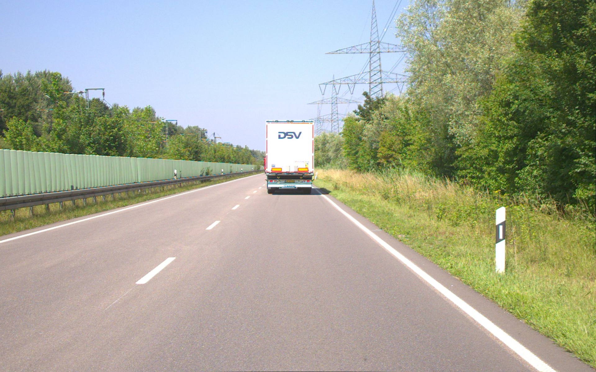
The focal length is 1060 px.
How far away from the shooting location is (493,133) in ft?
124

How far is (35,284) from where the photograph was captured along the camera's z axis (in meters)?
13.8

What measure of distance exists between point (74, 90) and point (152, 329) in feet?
130

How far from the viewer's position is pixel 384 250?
63.4 feet

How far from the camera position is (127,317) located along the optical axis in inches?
427

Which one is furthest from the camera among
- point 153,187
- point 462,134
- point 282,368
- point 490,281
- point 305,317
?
point 153,187

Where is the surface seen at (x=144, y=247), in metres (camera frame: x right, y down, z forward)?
(-2.79, 1.20, 19.64)

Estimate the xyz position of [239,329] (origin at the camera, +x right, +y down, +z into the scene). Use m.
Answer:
(-0.53, 1.38, 10.01)

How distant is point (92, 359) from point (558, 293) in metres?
5.83

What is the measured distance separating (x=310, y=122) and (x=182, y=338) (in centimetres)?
4611

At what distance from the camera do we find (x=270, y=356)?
861cm

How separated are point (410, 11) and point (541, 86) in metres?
14.5

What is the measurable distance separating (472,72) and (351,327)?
114ft

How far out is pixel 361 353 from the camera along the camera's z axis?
344 inches

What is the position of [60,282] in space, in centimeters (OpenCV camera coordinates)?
(-312, 132, 1405)

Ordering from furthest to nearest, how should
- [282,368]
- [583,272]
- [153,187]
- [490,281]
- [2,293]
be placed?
[153,187] → [583,272] → [490,281] → [2,293] → [282,368]

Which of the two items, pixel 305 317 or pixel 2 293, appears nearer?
pixel 305 317

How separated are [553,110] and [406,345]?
76.4ft

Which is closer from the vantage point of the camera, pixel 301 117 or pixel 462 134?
pixel 462 134

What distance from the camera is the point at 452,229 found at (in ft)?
82.2

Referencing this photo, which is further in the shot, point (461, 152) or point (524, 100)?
point (461, 152)

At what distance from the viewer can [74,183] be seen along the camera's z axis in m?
34.6

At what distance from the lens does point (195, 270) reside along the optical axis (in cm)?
1576
